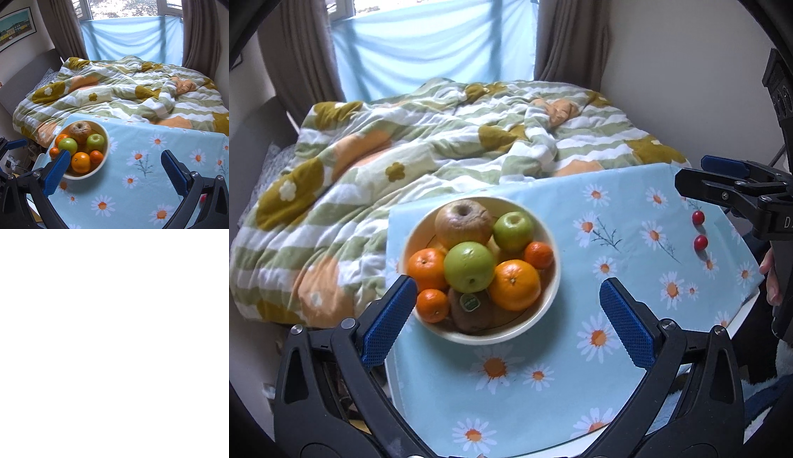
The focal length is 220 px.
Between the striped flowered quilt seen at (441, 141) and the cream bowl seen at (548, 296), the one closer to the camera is the cream bowl.
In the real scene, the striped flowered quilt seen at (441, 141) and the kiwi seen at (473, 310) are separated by 60.6 centimetres, point to point.
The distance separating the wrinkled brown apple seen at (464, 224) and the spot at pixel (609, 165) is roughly 57.0 centimetres.
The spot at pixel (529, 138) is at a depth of 67.4 centimetres.
